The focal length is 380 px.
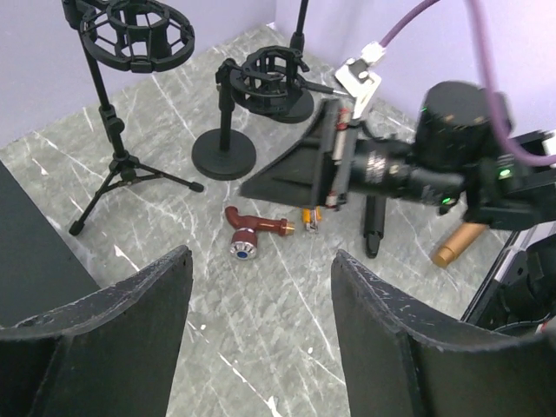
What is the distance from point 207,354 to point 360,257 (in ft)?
0.868

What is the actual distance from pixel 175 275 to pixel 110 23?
0.925 ft

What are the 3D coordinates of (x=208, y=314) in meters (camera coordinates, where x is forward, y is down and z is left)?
(0.495, 0.140, 0.092)

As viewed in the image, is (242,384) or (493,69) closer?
(242,384)

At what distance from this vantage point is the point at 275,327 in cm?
49.7

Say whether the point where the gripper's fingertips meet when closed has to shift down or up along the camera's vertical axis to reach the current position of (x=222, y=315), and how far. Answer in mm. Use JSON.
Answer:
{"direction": "down", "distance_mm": 124}

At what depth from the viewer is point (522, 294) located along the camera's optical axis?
51.5cm

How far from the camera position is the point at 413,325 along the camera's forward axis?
0.075 meters

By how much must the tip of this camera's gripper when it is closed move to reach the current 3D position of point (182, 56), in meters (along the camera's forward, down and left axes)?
(0.178, -0.152, 0.077)

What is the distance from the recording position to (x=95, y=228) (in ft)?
1.776

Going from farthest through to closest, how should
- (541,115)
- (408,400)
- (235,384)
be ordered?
(541,115)
(235,384)
(408,400)

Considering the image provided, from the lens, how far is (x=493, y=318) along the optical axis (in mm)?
538

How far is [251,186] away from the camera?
0.363m

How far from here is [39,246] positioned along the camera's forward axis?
35.8 cm

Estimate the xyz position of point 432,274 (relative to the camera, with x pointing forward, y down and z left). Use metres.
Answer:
(0.575, 0.102, -0.237)

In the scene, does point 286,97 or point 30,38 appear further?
point 30,38

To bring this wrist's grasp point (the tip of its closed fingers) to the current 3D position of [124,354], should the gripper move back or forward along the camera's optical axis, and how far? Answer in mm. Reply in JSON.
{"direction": "back", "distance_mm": 67}

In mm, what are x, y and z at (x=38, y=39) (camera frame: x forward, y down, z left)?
(553, -252, 356)

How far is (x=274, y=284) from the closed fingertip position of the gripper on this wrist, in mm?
392

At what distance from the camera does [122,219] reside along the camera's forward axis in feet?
1.824

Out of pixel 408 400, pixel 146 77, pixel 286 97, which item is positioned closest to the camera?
pixel 408 400

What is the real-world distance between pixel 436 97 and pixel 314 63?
590mm

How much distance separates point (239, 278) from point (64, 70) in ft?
1.467

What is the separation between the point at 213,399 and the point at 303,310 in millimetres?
160

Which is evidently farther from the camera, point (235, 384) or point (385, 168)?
point (235, 384)

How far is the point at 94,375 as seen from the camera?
0.068 metres

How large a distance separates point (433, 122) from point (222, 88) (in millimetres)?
304
